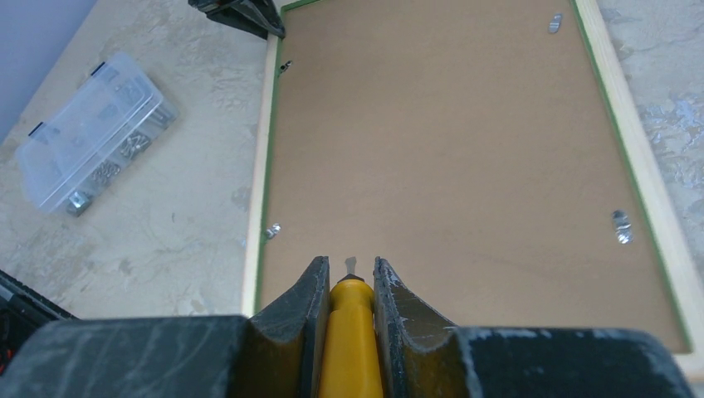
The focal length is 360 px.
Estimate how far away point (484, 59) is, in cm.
34.2
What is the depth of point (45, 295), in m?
0.430
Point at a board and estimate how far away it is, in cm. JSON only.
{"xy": [440, 150], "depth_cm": 32.4}
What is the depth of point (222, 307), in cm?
34.6
